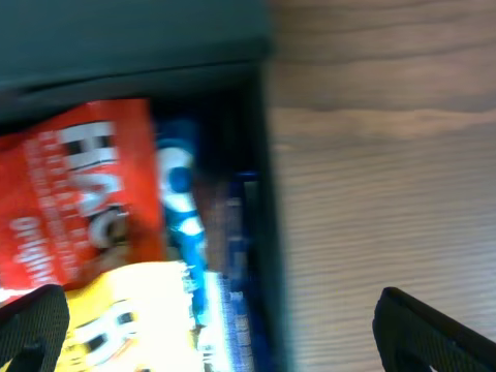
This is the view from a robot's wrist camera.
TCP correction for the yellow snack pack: Left by 32 millimetres and down by 31 millimetres
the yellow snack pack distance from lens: 127 millimetres
